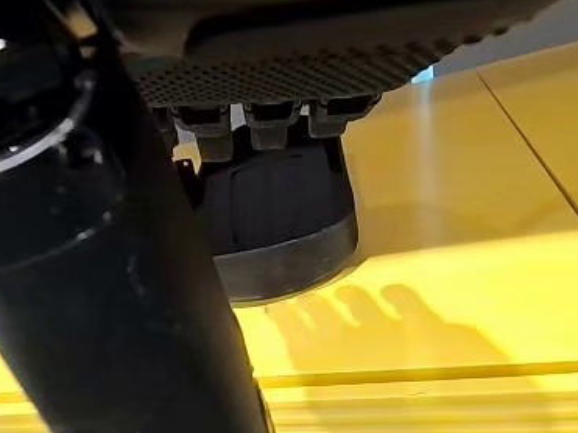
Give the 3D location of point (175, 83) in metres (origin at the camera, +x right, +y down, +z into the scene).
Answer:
(-0.018, -0.021, 0.076)

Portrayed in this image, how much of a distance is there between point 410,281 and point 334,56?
219mm

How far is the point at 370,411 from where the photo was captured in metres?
0.216

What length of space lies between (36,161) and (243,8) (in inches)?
1.10

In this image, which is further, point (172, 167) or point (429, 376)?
point (429, 376)

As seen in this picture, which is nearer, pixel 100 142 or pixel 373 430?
pixel 100 142

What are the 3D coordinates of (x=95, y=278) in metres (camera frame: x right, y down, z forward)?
(-0.023, 0.007, 0.052)

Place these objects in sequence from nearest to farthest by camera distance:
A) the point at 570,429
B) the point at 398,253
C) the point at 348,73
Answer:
1. the point at 348,73
2. the point at 570,429
3. the point at 398,253

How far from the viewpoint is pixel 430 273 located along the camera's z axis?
0.274 m

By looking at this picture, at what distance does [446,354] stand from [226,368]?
0.594 feet

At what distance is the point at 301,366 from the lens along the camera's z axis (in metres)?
0.235

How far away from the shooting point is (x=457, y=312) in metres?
0.245

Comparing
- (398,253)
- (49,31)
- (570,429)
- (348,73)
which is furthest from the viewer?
(398,253)

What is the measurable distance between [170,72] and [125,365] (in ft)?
0.141

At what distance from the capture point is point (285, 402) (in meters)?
0.223

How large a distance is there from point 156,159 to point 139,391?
0.031 metres

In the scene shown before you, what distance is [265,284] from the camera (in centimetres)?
27.7

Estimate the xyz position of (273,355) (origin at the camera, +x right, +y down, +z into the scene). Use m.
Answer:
(-0.008, 0.074, 0.245)

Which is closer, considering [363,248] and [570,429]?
[570,429]

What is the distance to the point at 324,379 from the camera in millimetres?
228

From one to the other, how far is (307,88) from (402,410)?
178 millimetres

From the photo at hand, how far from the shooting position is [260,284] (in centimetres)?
27.7

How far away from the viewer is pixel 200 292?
0.064m
